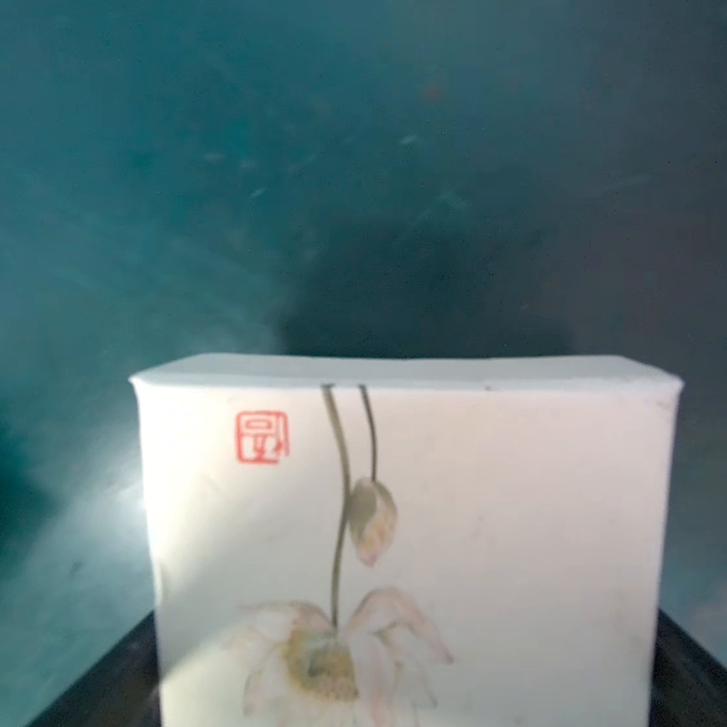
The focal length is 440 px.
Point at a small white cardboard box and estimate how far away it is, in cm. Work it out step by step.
Pixel: (408, 523)
Edge pixels: (154, 568), (660, 568)
Span in pixels = 660 - 154 = 506 px
Physical span ~ 8.1 cm
Distance = focal length * physical span / span in pixels = 440 * 8.1 / 506 = 7.0 cm
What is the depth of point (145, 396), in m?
0.07
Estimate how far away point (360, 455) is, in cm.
6.7
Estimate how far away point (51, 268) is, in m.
0.12
